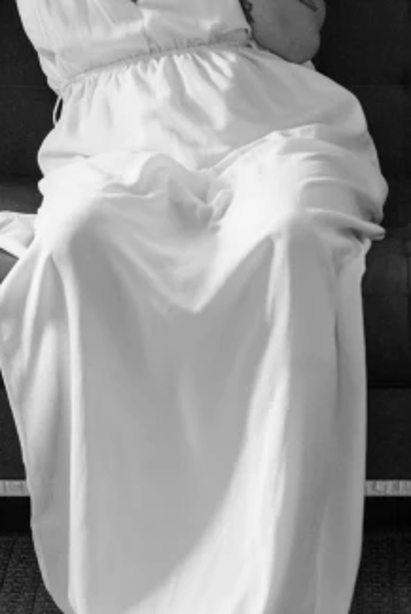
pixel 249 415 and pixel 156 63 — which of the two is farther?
pixel 156 63

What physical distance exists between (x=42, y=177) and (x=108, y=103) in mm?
264

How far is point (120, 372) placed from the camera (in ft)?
7.26

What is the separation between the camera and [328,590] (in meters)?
2.25

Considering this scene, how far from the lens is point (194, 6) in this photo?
8.65ft

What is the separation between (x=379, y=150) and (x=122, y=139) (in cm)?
49

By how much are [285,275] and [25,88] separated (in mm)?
854

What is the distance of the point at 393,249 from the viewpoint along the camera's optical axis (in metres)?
2.38

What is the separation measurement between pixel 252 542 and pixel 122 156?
64 cm

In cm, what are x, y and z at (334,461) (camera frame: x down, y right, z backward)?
(20, 16, -225)

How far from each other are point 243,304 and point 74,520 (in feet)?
1.13

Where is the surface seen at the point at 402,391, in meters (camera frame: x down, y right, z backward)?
(0.11, 0.26, -2.31)

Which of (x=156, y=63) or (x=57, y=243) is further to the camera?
(x=156, y=63)

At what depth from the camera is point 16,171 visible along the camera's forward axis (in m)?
2.89

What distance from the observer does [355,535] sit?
2.24 meters

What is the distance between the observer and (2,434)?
2.33 meters

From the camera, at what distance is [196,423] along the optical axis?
7.30 feet

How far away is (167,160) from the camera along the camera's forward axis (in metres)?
2.47

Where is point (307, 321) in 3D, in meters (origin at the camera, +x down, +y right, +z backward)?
(0.02, 0.13, -2.18)

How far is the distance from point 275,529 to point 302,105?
771 mm
